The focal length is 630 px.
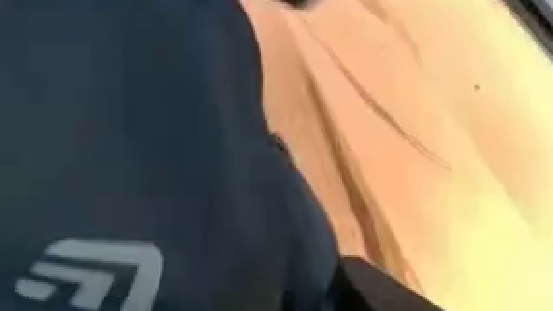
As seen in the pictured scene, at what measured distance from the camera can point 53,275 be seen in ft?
0.517

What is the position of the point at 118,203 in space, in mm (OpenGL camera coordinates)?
(-45, -14, -175)

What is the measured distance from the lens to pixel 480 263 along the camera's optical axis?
216 millimetres

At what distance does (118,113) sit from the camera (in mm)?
198

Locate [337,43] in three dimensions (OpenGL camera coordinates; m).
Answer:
(0.027, 0.051, -0.287)

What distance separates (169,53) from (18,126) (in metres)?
0.054

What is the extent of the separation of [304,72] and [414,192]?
0.074 metres

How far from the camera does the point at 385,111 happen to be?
0.857 feet

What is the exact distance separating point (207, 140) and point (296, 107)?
86 millimetres

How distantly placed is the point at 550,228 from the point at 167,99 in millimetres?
143

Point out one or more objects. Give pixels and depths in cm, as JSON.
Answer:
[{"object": "small white logo", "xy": [91, 277], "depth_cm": 15.7}]

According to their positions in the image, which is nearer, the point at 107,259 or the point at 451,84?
the point at 107,259

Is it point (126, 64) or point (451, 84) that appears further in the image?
point (451, 84)

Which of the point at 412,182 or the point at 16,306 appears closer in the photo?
the point at 16,306

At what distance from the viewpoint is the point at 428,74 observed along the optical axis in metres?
0.276

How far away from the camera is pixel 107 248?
16.4cm

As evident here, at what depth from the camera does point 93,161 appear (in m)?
0.186

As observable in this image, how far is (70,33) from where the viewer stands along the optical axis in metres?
0.221
